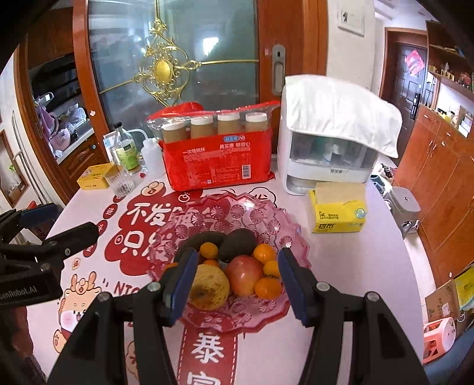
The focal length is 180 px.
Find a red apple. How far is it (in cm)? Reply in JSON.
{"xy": [243, 274], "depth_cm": 26.0}
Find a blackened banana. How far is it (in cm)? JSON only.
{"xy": [204, 238], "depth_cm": 32.7}
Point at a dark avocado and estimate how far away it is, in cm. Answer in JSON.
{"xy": [237, 245], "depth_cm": 30.5}
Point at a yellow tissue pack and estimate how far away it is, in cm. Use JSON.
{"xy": [337, 212], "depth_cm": 34.4}
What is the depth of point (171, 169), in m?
0.43
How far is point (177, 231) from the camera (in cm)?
33.4
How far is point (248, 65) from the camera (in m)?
0.40
